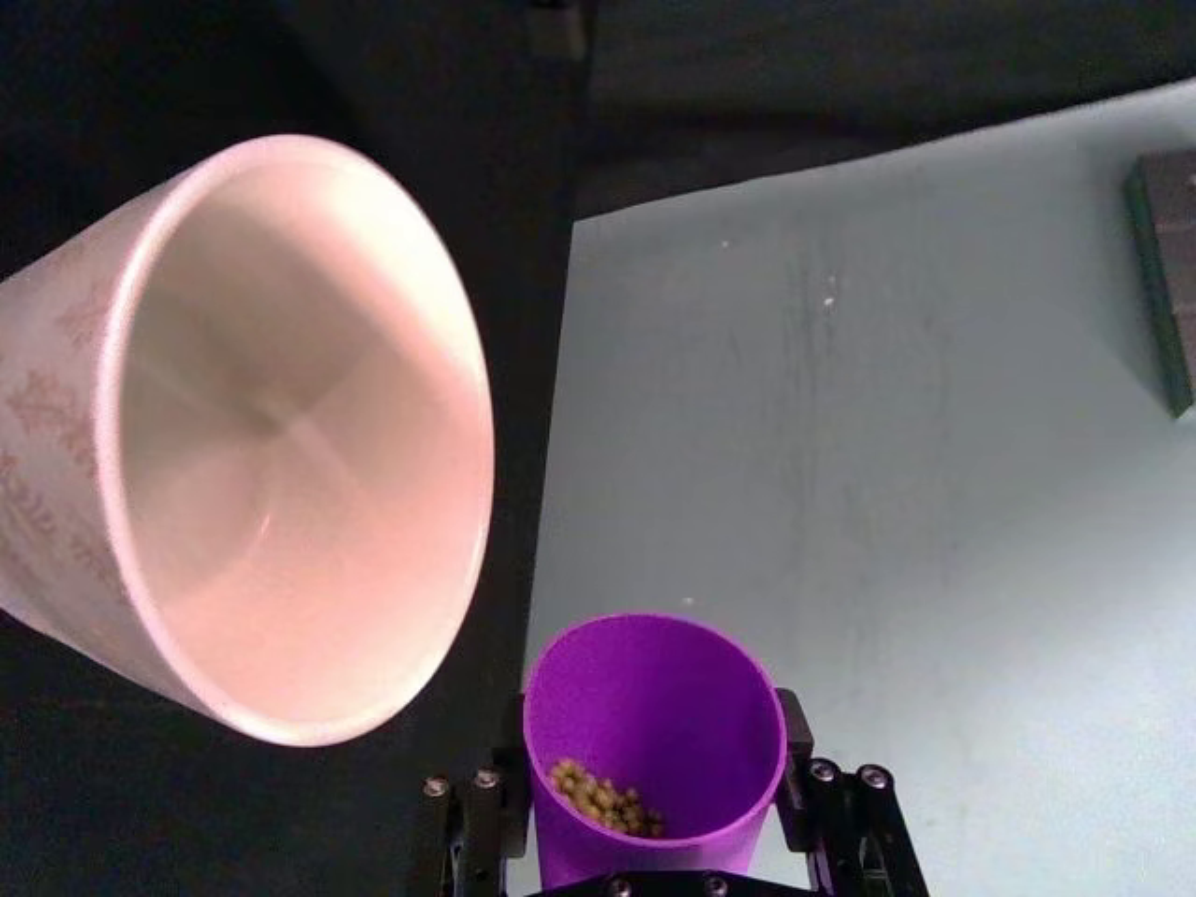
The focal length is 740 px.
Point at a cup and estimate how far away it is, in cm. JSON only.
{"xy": [247, 434], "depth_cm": 21.7}
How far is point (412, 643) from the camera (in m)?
0.195
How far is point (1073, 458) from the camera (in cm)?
66.2
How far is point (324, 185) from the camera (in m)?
0.165
